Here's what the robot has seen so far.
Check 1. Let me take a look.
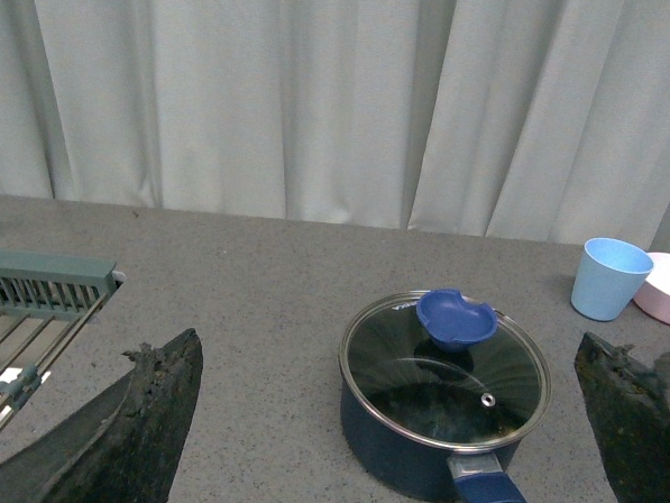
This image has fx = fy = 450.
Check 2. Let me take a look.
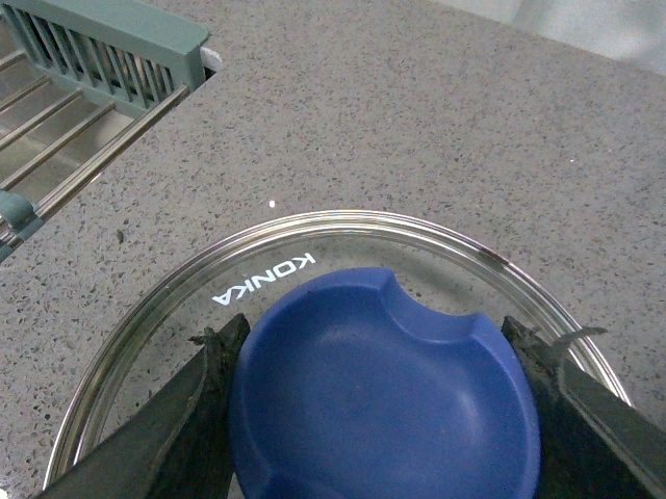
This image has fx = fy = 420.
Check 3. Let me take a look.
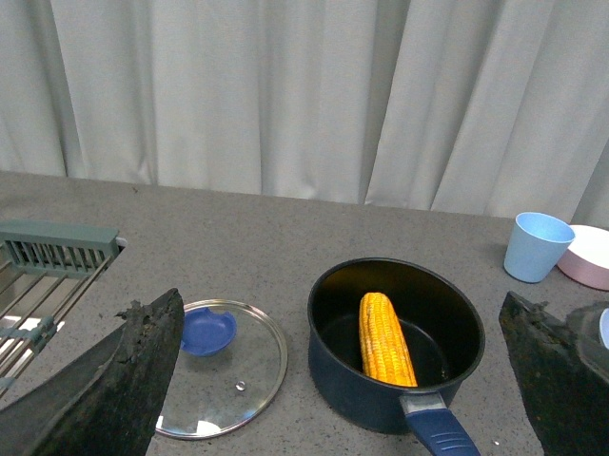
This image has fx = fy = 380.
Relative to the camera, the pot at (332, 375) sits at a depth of 34 centimeters.
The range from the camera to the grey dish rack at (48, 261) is 62 centimeters.
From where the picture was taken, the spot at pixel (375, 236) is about 64 centimeters away.
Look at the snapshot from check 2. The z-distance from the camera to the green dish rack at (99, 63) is 33 centimeters.
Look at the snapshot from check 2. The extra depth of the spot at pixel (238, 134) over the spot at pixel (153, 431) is 18 centimeters.
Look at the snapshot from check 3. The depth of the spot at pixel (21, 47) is 61 centimeters.
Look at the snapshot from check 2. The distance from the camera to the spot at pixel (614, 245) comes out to 22 centimeters.
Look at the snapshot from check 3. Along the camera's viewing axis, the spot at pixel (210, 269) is 54 centimeters out.
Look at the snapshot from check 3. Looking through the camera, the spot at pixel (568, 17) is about 54 centimeters away.
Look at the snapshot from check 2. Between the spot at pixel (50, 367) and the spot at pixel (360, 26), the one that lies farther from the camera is the spot at pixel (360, 26).
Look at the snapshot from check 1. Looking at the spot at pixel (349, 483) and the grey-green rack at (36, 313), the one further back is the grey-green rack at (36, 313).
